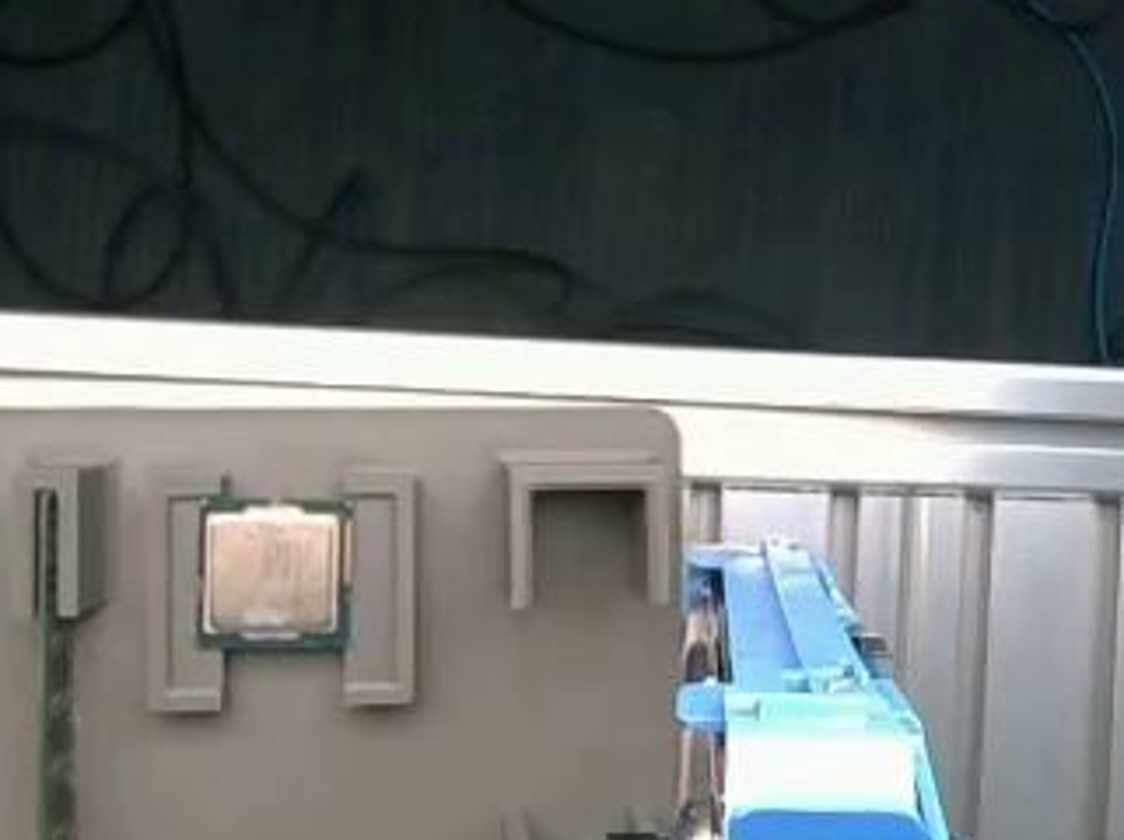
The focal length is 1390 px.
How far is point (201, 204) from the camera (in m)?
1.163
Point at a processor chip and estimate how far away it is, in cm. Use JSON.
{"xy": [278, 558], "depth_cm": 34.8}
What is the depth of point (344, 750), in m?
0.361
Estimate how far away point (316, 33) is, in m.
1.181
